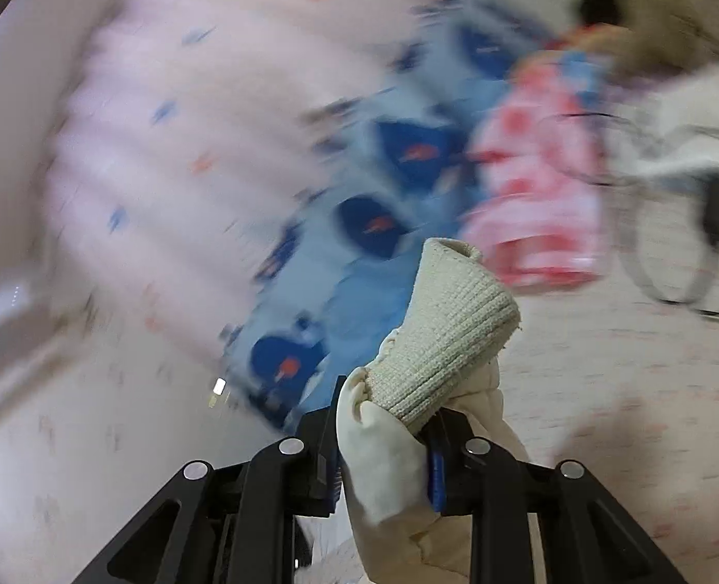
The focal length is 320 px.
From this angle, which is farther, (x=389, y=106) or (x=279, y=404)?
(x=279, y=404)

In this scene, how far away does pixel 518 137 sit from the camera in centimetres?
50.4

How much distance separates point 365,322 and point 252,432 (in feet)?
2.699

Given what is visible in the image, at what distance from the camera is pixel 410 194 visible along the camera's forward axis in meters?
0.702

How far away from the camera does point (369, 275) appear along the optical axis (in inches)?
35.01

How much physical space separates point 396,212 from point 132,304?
41.22 inches

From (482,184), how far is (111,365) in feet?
5.803

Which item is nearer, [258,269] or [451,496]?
[451,496]

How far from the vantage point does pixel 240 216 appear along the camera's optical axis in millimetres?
883

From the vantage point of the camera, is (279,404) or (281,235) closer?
(281,235)

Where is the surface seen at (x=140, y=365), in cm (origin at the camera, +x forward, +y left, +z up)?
(130.5, 111.0, -35.4)

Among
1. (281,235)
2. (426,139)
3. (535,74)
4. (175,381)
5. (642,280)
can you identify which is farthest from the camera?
(175,381)

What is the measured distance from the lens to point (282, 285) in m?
0.922

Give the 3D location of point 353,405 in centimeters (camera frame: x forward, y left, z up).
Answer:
(8.4, 0.2, -3.1)

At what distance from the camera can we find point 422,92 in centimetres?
69.2

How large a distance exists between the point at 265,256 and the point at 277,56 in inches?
23.71

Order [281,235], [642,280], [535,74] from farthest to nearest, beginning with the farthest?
[281,235], [535,74], [642,280]

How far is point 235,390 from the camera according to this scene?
108.6 centimetres

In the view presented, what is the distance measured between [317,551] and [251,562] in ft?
2.942

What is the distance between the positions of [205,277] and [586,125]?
1.052 m

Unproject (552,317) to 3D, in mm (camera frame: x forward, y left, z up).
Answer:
(384, -266, -33)

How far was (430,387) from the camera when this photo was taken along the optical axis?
0.080 meters

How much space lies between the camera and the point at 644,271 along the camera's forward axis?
0.251 m
